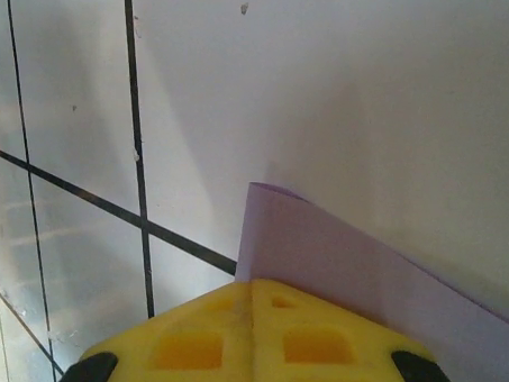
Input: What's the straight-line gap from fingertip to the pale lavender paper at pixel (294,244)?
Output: 0.018m
